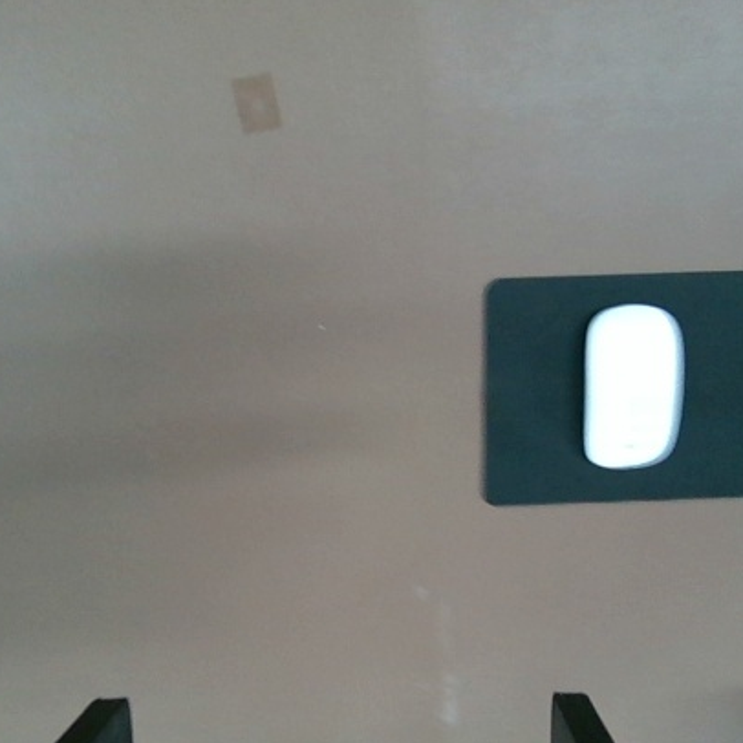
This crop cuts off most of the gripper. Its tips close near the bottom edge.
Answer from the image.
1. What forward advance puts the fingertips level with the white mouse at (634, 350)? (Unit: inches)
About 11.8 inches, forward only.
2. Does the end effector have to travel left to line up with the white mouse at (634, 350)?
no
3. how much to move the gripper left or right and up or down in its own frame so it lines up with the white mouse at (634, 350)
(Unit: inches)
It's 6.6 inches right and 3.7 inches up.
